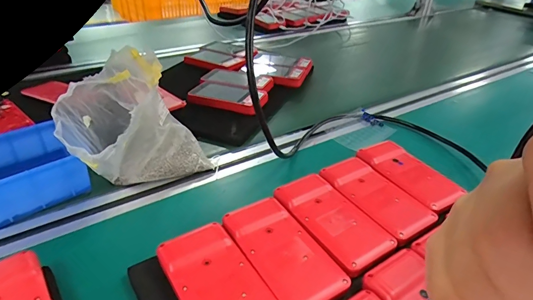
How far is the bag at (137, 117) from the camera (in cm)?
39.9
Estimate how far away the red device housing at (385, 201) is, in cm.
38.4
